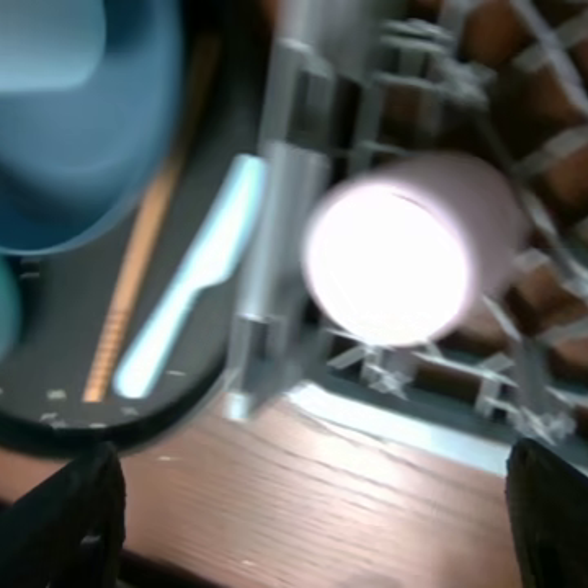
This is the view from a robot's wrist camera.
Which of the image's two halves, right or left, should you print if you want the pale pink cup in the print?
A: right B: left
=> A
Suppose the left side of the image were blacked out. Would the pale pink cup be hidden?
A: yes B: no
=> B
